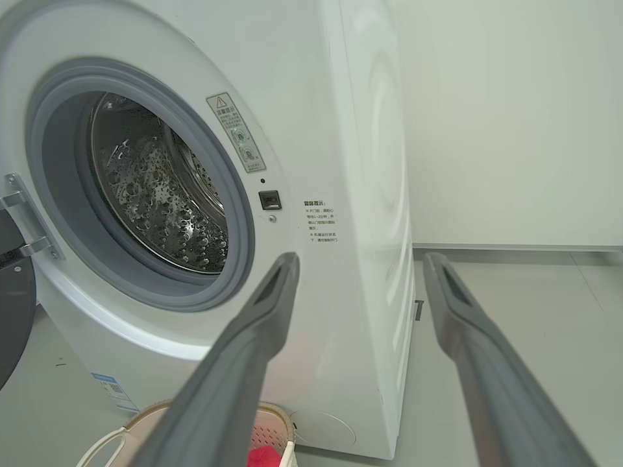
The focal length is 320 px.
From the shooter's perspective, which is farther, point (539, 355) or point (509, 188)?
point (509, 188)

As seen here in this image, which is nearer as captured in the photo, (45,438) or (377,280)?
(377,280)

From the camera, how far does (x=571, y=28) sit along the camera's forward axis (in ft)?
1.739

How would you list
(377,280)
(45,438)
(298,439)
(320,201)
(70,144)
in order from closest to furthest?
(320,201)
(377,280)
(70,144)
(298,439)
(45,438)

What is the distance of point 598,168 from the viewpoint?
0.621m

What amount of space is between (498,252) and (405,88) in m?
0.531

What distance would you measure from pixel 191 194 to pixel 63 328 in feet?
0.926

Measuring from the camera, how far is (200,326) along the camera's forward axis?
439 millimetres

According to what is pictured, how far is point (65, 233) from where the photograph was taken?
434mm

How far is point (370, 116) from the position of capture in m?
0.328

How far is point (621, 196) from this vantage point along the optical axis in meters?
0.630

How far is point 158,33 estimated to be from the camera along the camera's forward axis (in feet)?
0.882

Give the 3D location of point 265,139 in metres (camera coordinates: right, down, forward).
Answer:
(-0.039, -0.080, 0.277)

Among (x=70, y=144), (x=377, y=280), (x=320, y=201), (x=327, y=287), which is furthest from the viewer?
(x=70, y=144)

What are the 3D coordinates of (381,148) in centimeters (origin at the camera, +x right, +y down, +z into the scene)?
(8.5, -10.3, 37.9)

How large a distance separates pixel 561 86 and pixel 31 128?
85.0 cm

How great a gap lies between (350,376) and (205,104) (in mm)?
320

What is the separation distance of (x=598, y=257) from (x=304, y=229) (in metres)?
0.889

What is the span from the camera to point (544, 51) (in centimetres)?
56.3

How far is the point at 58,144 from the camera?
1.287ft

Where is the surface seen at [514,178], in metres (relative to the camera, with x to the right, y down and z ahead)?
(0.473, -0.128, 0.696)

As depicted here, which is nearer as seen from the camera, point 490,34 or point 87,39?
point 87,39

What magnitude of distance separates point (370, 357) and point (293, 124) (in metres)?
0.249
